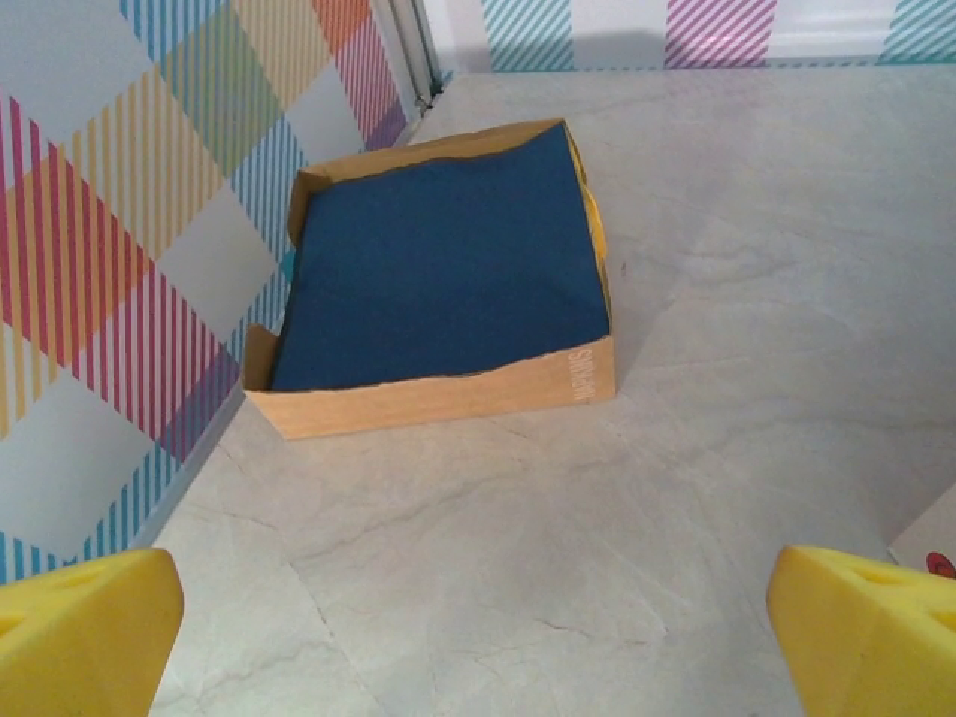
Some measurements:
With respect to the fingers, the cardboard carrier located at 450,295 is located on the left.
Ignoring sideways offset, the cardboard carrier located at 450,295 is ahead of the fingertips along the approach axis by twenty-eight centimetres.
